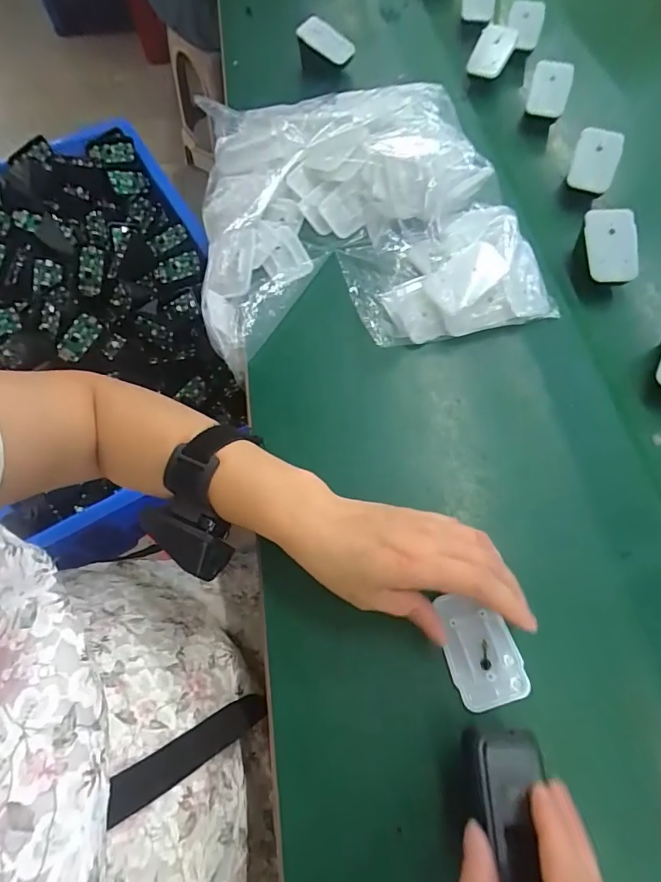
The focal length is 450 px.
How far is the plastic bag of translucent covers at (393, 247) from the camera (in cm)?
43.5
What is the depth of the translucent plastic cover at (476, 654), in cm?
29.1
